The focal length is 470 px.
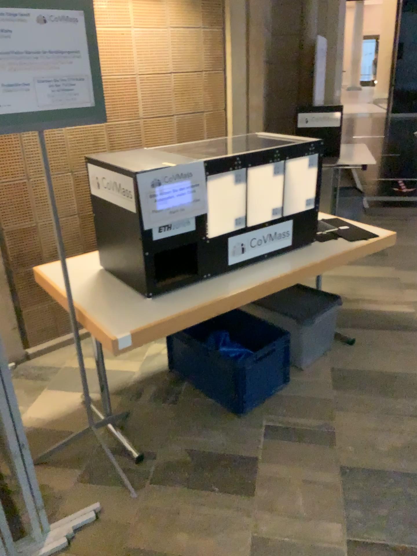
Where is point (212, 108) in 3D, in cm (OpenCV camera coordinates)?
(4, -113, 323)

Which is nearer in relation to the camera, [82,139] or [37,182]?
[37,182]

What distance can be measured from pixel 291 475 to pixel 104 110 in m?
2.17

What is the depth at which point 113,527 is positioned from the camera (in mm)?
1753

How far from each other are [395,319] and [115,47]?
7.92 feet

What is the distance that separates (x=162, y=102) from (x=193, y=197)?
1380 millimetres

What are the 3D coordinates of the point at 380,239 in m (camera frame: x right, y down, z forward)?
(0.91, -0.17, 2.46)

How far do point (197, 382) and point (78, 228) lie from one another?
3.67 feet

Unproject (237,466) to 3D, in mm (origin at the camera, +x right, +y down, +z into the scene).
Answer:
(125, 839, 2002)

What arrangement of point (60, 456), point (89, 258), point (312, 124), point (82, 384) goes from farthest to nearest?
point (312, 124) > point (89, 258) > point (60, 456) > point (82, 384)

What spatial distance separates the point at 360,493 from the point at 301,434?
1.24ft

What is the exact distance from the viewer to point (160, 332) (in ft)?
5.66

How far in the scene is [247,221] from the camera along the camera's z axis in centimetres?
207

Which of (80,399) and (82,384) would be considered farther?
(80,399)

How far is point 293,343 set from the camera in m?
2.52

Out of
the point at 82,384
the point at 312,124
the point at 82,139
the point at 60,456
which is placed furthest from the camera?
the point at 312,124

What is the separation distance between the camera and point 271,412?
2.32 metres

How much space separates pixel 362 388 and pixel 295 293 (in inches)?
25.2

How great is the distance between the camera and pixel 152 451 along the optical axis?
6.90 feet

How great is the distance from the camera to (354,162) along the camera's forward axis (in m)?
4.72

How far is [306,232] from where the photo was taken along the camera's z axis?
7.73ft

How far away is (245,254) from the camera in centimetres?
212

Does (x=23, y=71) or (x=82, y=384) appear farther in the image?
(x=82, y=384)
